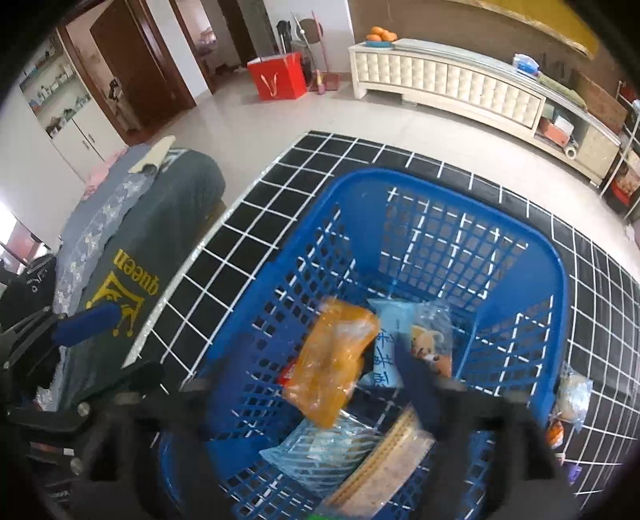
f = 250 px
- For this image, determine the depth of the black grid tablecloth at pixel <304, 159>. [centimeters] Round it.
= 37
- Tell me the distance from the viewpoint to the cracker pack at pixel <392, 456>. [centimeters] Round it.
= 13
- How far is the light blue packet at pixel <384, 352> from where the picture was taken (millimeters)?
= 192
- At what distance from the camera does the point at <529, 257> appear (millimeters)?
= 123
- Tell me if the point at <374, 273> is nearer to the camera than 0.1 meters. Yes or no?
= no
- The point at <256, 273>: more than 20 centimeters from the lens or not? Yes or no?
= yes
